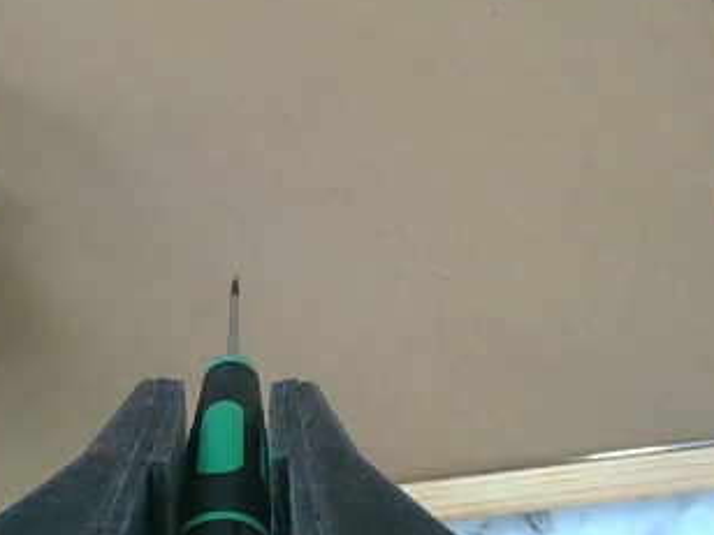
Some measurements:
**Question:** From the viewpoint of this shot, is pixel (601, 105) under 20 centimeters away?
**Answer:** nope

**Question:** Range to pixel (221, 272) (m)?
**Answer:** It's roughly 0.335 meters from the lens.

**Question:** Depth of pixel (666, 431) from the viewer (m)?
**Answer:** About 0.323 meters.

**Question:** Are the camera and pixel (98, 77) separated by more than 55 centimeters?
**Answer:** nope

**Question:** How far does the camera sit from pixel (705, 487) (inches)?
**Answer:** Its depth is about 12.6 inches.

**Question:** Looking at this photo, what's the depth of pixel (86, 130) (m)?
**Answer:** Around 0.349 meters.

